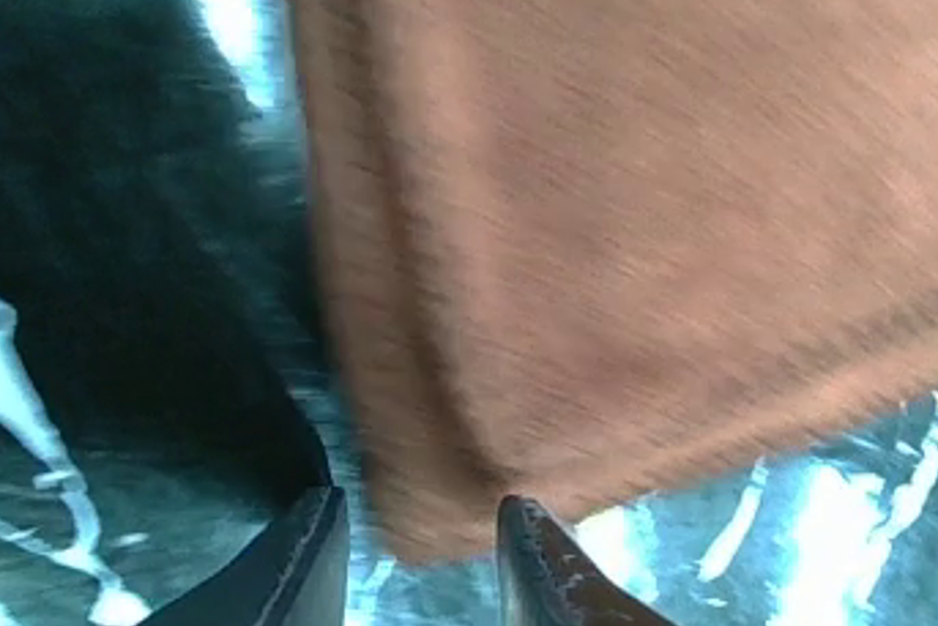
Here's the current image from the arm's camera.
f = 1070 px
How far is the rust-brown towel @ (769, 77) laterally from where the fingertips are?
0.046 m right
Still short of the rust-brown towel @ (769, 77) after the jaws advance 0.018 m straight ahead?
yes
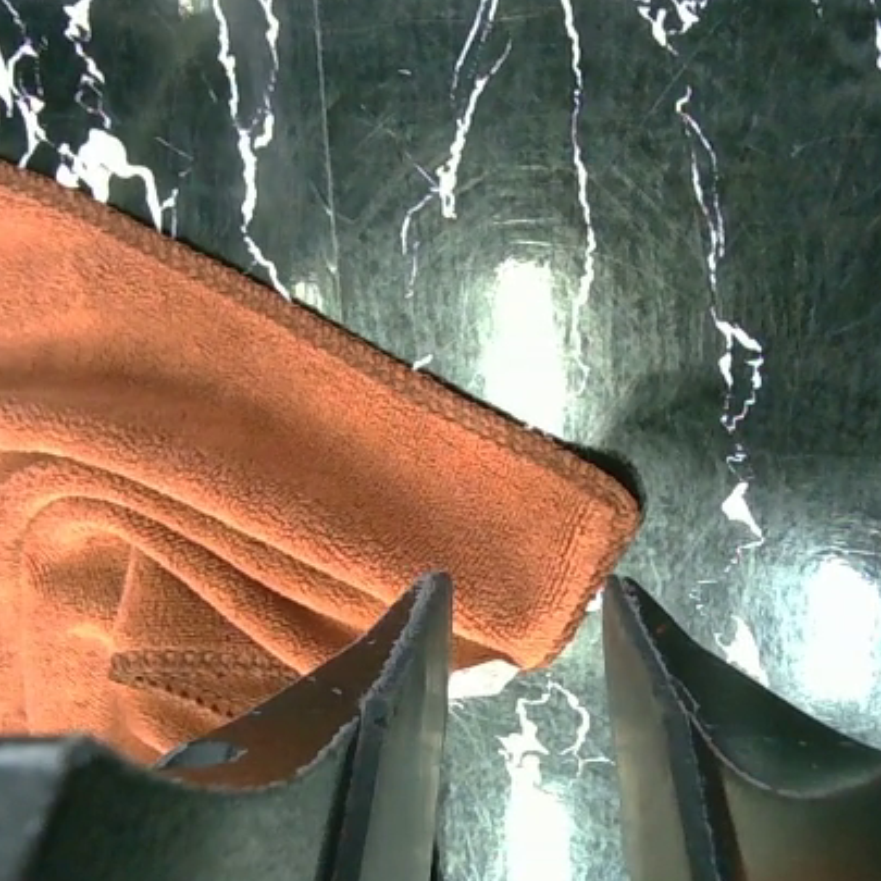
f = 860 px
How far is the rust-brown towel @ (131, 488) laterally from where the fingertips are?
0.094 m left
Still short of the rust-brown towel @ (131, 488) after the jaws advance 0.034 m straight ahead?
yes
